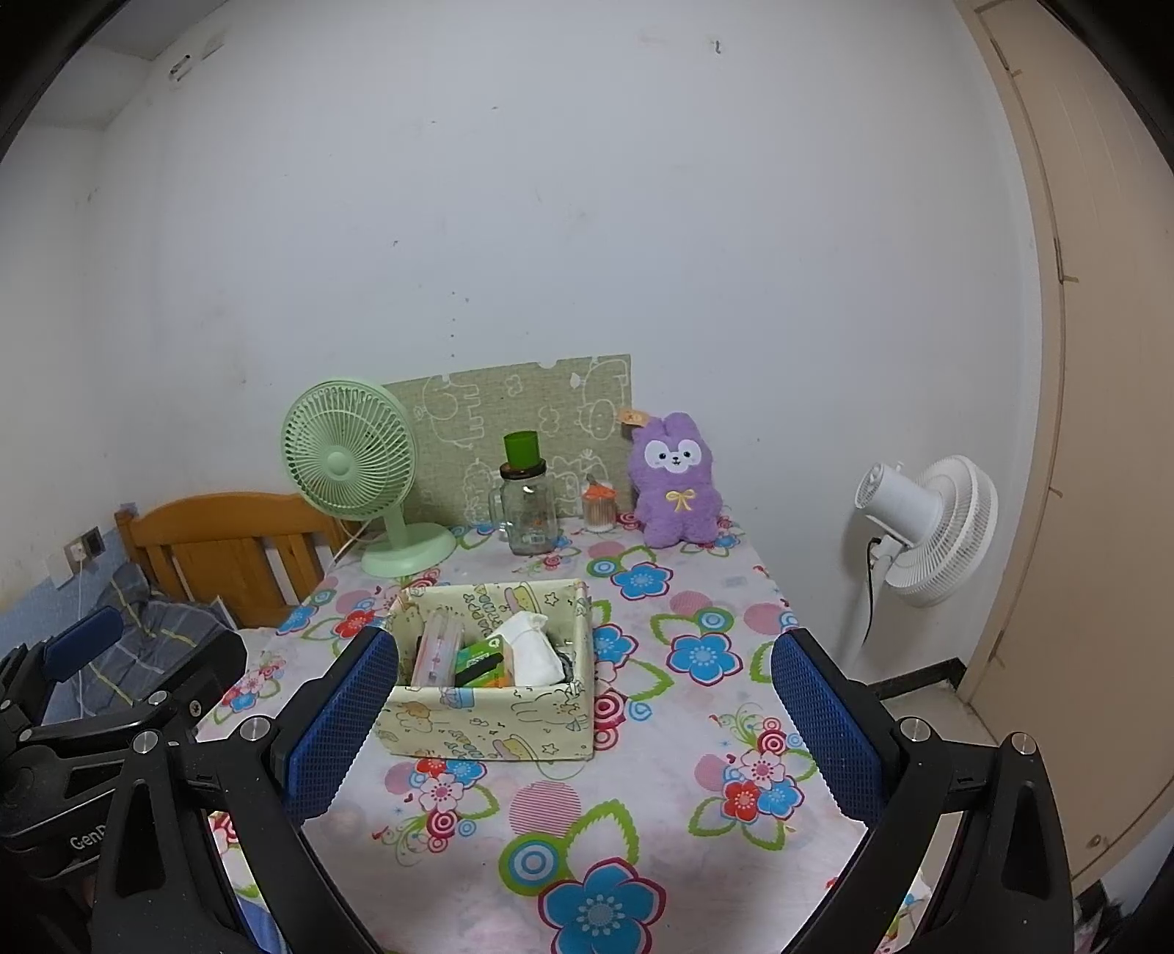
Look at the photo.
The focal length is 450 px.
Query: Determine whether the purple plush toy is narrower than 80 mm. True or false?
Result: false
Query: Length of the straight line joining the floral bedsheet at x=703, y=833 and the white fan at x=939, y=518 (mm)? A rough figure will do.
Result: 673
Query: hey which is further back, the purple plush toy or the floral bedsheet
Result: purple plush toy
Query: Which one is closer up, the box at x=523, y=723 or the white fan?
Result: box
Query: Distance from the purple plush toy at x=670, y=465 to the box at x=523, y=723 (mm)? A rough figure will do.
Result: 476
